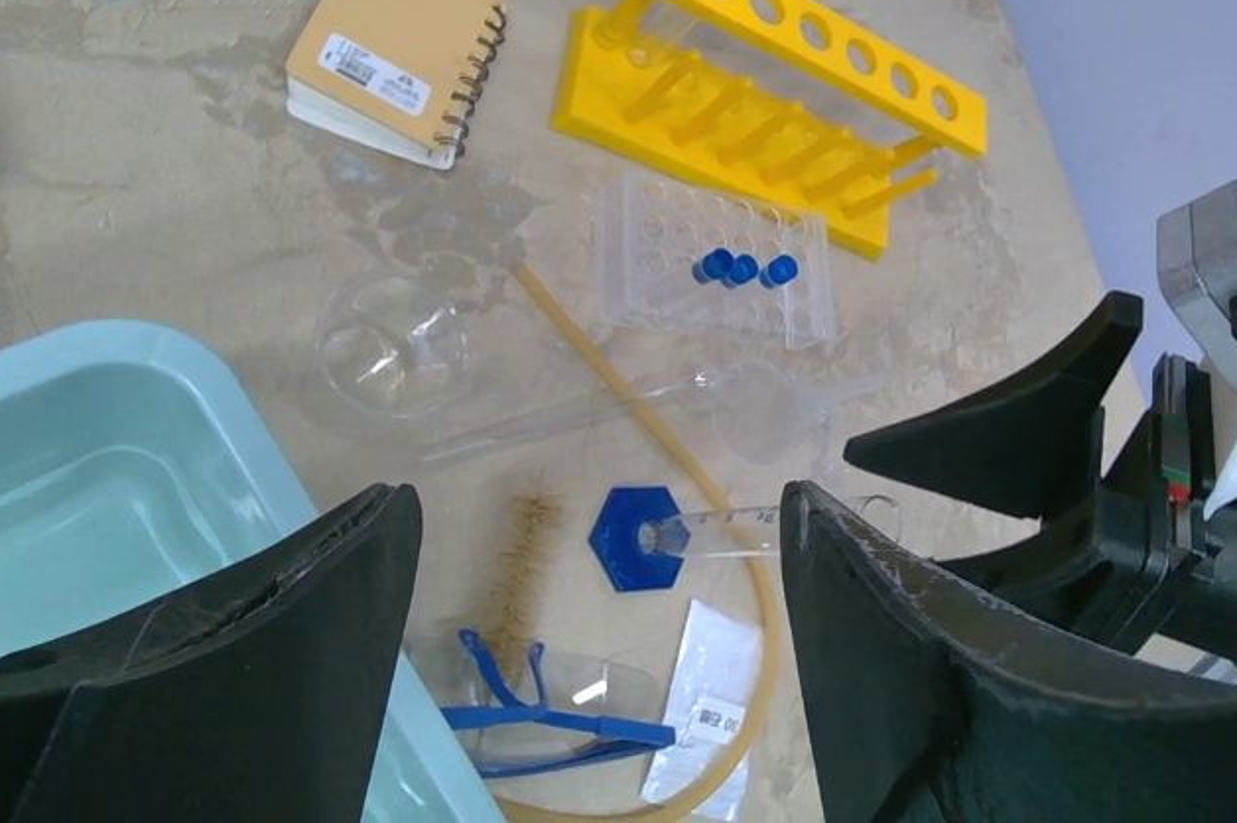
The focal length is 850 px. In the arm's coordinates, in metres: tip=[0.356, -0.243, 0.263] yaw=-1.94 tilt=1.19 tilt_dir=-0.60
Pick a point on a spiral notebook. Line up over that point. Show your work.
Spiral notebook: pixel (404, 30)
Where the gripper would land: (331, 569)
Offset right in the picture ≈ 0.002 m
Offset up in the picture ≈ 0.254 m
Picture right, in the arm's axes = (cos(yaw), sin(yaw)) = (cos(-1.94), sin(-1.94)) = (-0.361, -0.933)
Picture up, in the arm's axes = (-sin(yaw), cos(yaw)) = (0.933, -0.361)
Move = offset right × picture right + offset up × picture up = 0.002 × (-0.361, -0.933) + 0.254 × (0.933, -0.361) = (0.236, -0.094) m
New position = tip + move = (0.356, -0.243) + (0.236, -0.094) = (0.592, -0.337) m
Distance to move = √(0.236² + (-0.094)²) = 0.254 m
Lined up to begin with (within 0.02 m)? 0.254 ≥ 0.02, so no
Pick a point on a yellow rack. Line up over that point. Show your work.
Yellow rack: pixel (682, 115)
Where the gripper would land: (331, 569)
Offset right in the picture ≈ 0.163 m
Offset up in the picture ≈ 0.258 m
Picture right, in the arm's axes = (cos(yaw), sin(yaw)) = (cos(-1.94), sin(-1.94)) = (-0.361, -0.933)
Picture up, in the arm's axes = (-sin(yaw), cos(yaw)) = (0.933, -0.361)
Move = offset right × picture right + offset up × picture up = 0.163 × (-0.361, -0.933) + 0.258 × (0.933, -0.361) = (0.182, -0.245) m
New position = tip + move = (0.356, -0.243) + (0.182, -0.245) = (0.538, -0.488) m
Distance to move = √(0.182² + (-0.245)²) = 0.305 m
Lined up to begin with (within 0.02 m)? 0.305 ≥ 0.02, so no
